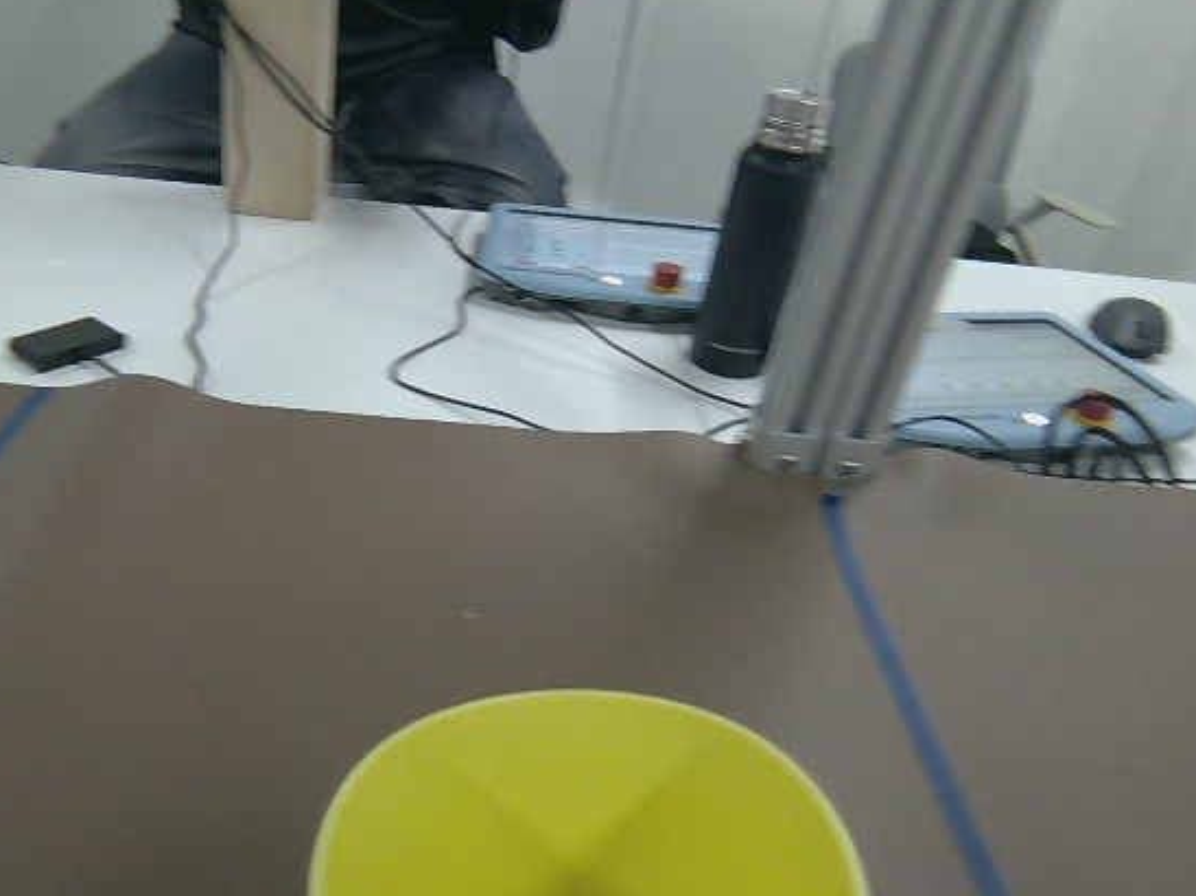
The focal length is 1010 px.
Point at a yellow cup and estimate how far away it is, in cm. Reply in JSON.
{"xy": [549, 838], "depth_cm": 16.5}
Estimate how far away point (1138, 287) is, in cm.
112.1
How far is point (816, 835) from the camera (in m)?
0.143
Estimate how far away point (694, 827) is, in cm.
15.8
